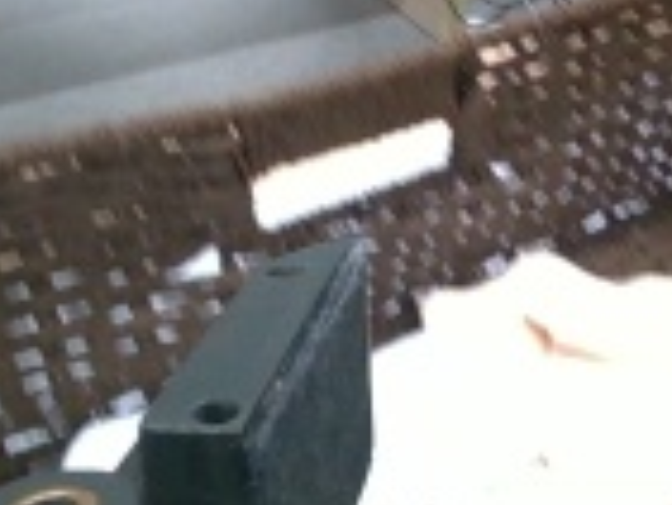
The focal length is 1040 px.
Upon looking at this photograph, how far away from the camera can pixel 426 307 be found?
1.297 ft

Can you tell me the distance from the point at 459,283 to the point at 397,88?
0.094m

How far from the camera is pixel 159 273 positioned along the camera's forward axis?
0.341m

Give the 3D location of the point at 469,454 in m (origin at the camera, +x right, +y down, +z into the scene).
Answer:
(0.044, 0.066, 0.336)

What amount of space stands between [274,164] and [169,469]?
0.881 ft

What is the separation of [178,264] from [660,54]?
0.205 meters

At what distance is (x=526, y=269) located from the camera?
40.8cm

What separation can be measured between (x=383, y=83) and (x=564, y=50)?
78 millimetres

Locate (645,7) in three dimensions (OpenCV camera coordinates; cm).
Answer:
(12.0, -9.5, 38.7)

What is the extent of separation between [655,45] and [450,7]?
147.5cm

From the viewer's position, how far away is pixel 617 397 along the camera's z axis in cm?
34.5

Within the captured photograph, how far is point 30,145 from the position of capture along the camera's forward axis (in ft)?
0.998

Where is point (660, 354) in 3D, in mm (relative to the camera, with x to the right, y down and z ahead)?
(115, 36, 353)

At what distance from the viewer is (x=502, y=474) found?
333 millimetres

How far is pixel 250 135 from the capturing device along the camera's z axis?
13.05 inches

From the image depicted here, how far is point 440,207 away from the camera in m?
0.385

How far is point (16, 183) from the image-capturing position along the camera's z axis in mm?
305

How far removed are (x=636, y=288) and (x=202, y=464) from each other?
34.2 centimetres
